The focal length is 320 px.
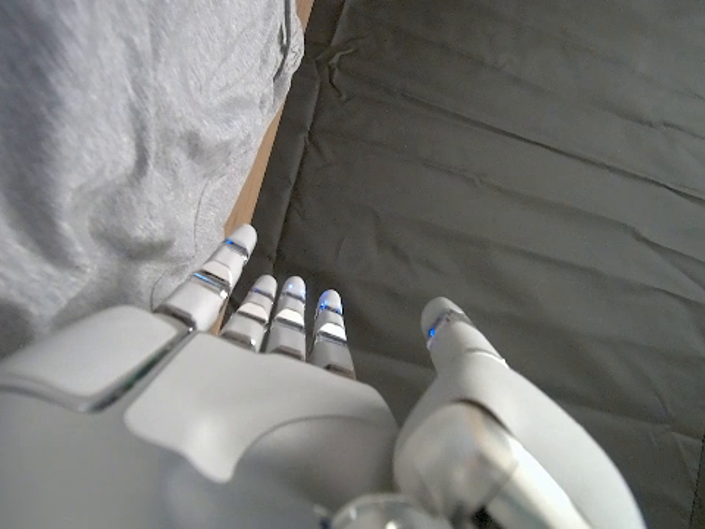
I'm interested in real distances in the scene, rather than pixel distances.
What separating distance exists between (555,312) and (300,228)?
411mm

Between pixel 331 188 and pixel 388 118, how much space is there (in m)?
0.141

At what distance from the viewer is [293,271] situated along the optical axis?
0.472 metres

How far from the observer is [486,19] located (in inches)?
22.88

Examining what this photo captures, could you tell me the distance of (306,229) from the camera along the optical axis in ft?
1.588

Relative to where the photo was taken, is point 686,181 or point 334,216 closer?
point 334,216

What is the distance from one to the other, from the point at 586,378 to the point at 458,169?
0.355 meters

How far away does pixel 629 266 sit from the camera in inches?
22.51

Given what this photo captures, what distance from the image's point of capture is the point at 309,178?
19.45 inches

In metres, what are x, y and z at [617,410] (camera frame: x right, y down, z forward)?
(0.401, 0.208, 0.542)

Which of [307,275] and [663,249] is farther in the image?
[663,249]

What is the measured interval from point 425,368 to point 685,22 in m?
0.723

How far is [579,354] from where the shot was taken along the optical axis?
0.540m

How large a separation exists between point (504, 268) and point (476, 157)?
16.6 cm

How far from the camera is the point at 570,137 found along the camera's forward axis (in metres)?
0.578

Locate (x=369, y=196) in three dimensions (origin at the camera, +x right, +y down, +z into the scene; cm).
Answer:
(2.3, -9.6, 50.7)

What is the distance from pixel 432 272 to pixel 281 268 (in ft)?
0.750

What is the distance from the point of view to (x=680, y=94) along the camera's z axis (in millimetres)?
625

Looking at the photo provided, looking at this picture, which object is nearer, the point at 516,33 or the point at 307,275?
the point at 307,275

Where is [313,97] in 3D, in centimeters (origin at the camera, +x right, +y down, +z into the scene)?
(-6.3, -24.1, 51.2)

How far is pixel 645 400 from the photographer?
0.553 metres
